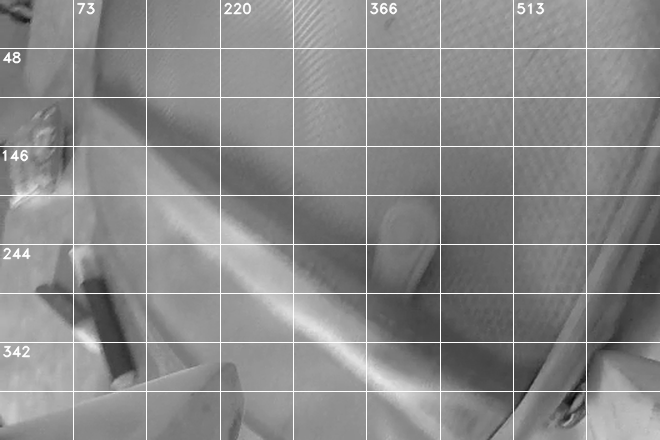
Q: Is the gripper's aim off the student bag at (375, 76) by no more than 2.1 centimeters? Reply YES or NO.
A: NO
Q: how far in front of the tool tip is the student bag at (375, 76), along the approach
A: 5.1 centimeters
